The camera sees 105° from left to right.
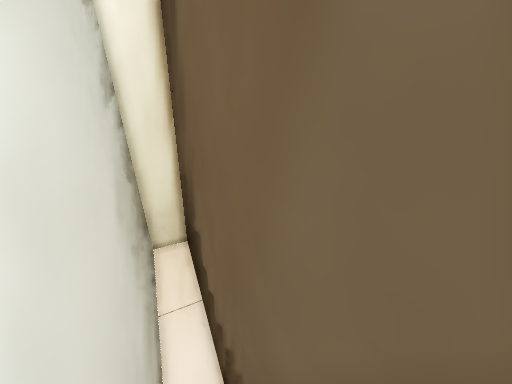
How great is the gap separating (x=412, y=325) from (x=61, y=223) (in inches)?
10.00

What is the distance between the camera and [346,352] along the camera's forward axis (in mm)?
106

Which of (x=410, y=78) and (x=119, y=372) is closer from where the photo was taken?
(x=410, y=78)

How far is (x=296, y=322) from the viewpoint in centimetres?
14.9

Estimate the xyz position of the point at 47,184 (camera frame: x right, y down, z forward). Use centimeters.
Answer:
(-17.4, -0.6, 16.5)

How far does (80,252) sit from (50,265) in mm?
58

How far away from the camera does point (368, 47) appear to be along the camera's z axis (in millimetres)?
72

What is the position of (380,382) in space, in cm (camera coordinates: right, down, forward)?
(5.6, 8.6, 9.0)

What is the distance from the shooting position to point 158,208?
2.852 feet

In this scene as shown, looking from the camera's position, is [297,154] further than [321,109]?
Yes

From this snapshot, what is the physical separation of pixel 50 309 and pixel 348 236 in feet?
0.680

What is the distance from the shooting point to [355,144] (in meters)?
0.083

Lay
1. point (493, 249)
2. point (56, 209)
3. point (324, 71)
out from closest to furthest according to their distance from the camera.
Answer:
point (493, 249) → point (324, 71) → point (56, 209)

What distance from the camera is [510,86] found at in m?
0.045

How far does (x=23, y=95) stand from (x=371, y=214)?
0.253 metres

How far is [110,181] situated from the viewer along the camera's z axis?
37.2 centimetres

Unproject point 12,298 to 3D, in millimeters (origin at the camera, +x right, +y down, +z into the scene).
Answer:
(-137, 60, 112)

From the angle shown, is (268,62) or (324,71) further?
(268,62)

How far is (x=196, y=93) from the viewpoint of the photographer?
1.081 ft

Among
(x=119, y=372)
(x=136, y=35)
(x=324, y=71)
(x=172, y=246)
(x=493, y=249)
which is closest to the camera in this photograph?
(x=493, y=249)

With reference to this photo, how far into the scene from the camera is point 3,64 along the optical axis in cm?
13.7

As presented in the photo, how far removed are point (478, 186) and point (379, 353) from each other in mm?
81

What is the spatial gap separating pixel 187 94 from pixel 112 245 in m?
0.310
